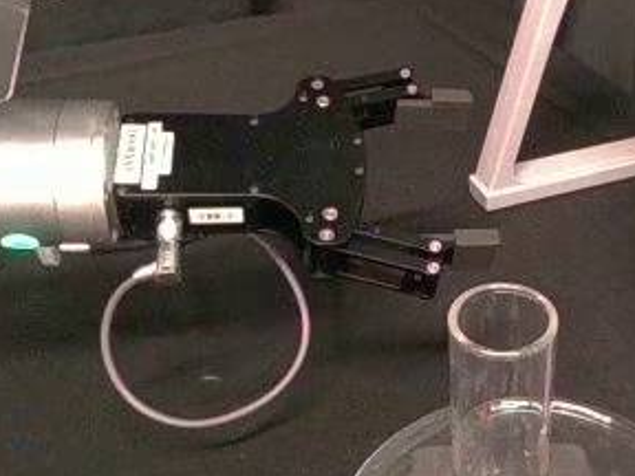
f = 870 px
- Less than 34 cm from the camera: is that where the point at (371, 166) is? True or false?
- False
- Am I right that the point at (620, 450) is closer to the camera than the point at (459, 276), or not? True or false?
- True
- Next: the point at (179, 448) or the point at (206, 269), which is closer to the camera?
- The point at (179, 448)
- Estimate the camera's range to the point at (144, 135). I need it in centimetres. A rough figure will do.
- 35 cm
- How far is the point at (342, 433) from where the picture was taken (centimetres)? A rough figure will do.
- 38 cm
